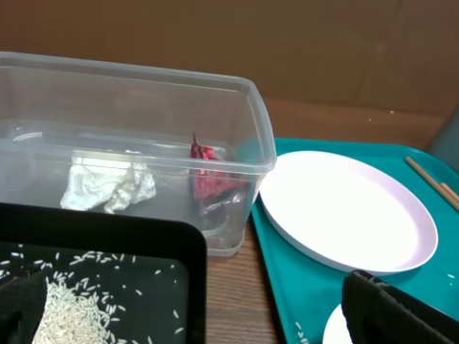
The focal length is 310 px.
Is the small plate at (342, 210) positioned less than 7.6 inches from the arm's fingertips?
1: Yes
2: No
2: No
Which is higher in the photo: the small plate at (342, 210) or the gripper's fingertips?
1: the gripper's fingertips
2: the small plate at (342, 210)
2: the small plate at (342, 210)
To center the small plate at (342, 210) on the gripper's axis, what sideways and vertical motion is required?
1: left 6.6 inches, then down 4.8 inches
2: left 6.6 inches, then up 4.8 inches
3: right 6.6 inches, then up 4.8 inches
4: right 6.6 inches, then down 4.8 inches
4: right 6.6 inches, then down 4.8 inches
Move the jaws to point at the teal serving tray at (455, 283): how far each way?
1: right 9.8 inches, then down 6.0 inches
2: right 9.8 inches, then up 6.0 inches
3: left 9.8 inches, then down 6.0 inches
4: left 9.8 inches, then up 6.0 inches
1: right 9.8 inches, then down 6.0 inches
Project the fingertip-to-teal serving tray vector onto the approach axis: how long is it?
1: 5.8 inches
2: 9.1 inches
1: 5.8 inches
